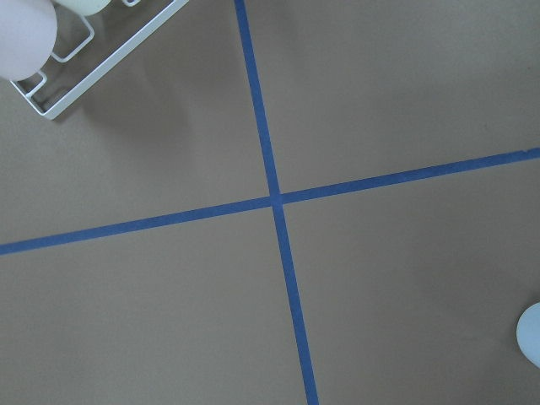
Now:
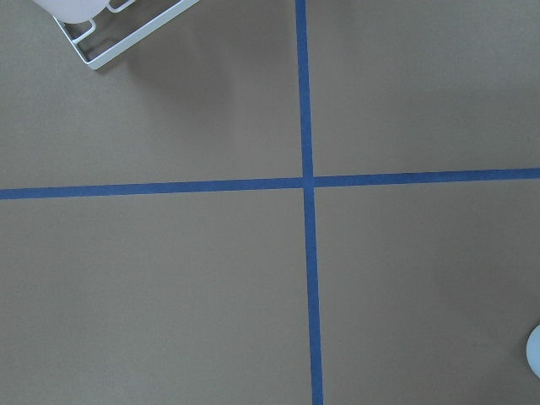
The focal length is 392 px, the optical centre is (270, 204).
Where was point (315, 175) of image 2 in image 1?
[281, 192]
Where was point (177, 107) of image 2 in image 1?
[137, 145]
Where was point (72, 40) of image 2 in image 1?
[25, 94]
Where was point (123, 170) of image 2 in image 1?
[92, 214]
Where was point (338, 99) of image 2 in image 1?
[294, 114]
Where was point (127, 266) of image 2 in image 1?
[108, 309]
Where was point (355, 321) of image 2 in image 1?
[342, 333]
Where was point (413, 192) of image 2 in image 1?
[381, 195]
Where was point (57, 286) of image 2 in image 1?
[40, 339]
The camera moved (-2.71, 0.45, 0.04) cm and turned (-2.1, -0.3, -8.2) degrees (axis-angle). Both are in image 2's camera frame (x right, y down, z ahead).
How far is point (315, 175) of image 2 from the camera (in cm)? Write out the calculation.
Match in image 1: (281, 192)
Lens distortion: small
Corrected for the turn = (281, 192) rotated by (2.1, 0.3, 8.2) degrees = (286, 179)
Parallax in x = 286 - 315 = -29 px
Pixels from centre = 286 - 270 = 16 px
Depth = (focal length * move right - pixels from centre * move ahead) / parallax = (392 * (-2.71) - 16 * 0.04) / (-29) = (-1062.32 - 0.64) / (-29) = -1062.96 / (-29) = 36.7 cm
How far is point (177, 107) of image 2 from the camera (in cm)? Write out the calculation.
Match in image 1: (137, 145)
Lens distortion: small
Corrected for the turn = (137, 145) rotated by (2.1, 0.3, 8.2) degrees = (149, 112)
Parallax in x = 149 - 177 = -28 px
Pixels from centre = 149 - 270 = -121 px
Depth = (focal length * move right - pixels from centre * move ahead) / parallax = (392 * (-2.71) - (-121) * 0.04) / (-28) = (-1062.32 - (-4.84)) / (-28) = -1057.48 / (-28) = 37.8 cm
